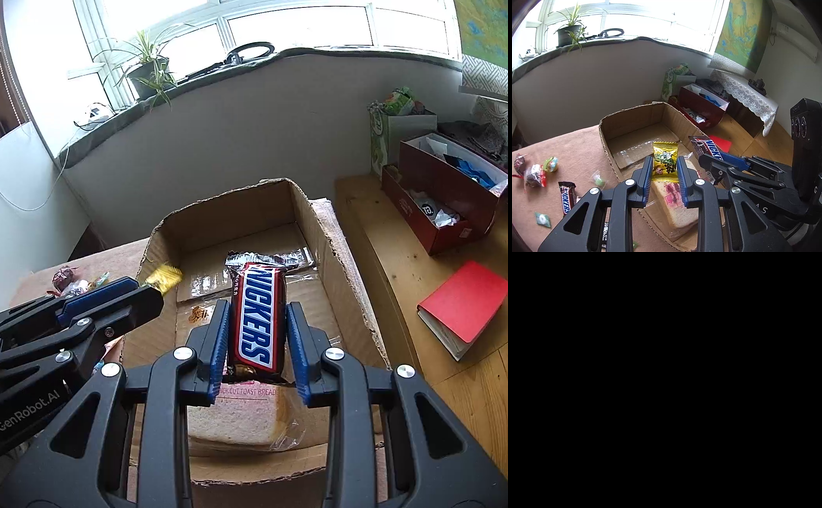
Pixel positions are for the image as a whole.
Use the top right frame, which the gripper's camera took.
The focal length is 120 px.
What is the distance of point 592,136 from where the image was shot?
0.244 m

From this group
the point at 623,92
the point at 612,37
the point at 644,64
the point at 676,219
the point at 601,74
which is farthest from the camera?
the point at 612,37

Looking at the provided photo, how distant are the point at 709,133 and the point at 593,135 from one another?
65.6cm

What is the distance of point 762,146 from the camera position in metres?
0.777

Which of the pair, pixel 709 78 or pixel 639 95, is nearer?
pixel 639 95

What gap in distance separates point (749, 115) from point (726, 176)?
1333mm

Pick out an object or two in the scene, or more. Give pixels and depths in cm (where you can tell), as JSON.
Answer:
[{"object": "open cardboard box", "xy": [628, 120], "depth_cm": 25.3}, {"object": "teal sachet", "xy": [542, 219]}, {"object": "small Snickers", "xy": [566, 198]}, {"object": "green candy", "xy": [598, 179], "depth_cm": 17.1}, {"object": "yellow snack packet", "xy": [665, 160], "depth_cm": 12.0}]

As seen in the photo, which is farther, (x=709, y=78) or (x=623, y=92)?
(x=709, y=78)

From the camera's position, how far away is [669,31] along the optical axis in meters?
1.189

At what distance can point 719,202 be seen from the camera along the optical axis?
0.063 m

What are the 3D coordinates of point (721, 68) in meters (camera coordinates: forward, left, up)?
(0.965, -0.562, 0.601)

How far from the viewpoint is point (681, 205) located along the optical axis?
14.6cm

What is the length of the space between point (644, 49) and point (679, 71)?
269 mm

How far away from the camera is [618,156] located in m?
0.221

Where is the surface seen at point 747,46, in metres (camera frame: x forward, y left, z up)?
(0.918, -1.017, 1.013)

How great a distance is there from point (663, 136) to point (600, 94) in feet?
1.803

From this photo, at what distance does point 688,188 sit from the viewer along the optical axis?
0.243 ft

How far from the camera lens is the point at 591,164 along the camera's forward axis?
0.647 ft
